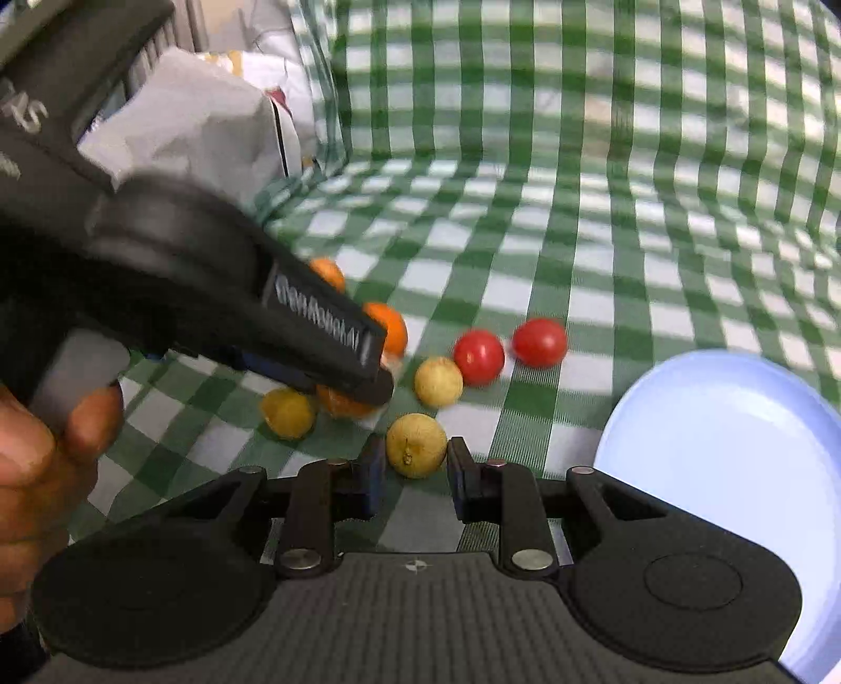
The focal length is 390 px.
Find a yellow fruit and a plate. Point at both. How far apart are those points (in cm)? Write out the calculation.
Yellow fruit: at (417, 445), depth ≈ 13.9 cm
Plate: at (736, 448), depth ≈ 16.1 cm
Gap across the image ≈ 17.9 cm
Depth gap = 16.1 − 13.9 = 2.2 cm
Straight-line distance = √(gap across the image² + depth gap²) = √(17.9² + 2.2²) = 18.0 cm
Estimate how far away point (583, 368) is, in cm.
22.5
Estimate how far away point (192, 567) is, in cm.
4.9
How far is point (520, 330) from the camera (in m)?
0.23
